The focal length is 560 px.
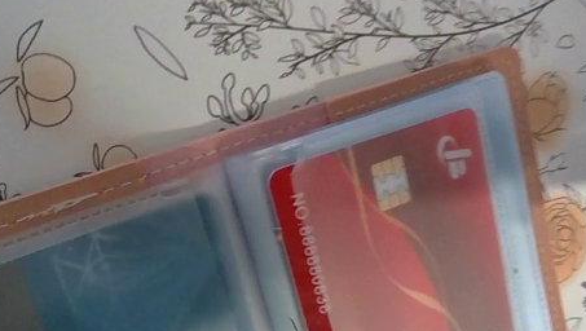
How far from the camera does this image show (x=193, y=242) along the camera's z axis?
111mm

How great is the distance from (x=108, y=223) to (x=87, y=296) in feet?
0.046

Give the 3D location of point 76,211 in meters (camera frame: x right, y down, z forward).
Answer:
(-0.040, 0.009, 0.104)

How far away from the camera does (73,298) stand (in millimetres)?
102

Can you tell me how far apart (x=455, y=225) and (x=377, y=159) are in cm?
2.8

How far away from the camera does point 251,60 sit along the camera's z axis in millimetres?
120

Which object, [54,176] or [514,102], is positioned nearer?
[54,176]

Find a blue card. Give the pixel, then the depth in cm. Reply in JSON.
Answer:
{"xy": [64, 327], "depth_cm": 10.2}

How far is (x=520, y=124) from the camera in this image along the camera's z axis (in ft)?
0.501

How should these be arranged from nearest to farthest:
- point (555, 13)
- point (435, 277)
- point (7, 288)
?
1. point (7, 288)
2. point (435, 277)
3. point (555, 13)

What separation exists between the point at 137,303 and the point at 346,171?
0.050m

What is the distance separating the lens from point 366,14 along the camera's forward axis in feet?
0.430

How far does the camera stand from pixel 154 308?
0.109m

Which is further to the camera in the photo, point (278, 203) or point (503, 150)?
point (503, 150)

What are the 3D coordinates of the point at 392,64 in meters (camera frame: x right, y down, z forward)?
(0.024, -0.024, 0.135)

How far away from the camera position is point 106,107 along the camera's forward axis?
0.358 feet

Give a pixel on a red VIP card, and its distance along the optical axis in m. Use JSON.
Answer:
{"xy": [427, 250], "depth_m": 0.130}

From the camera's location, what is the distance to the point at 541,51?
6.10 inches

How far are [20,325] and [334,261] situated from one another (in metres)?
0.061
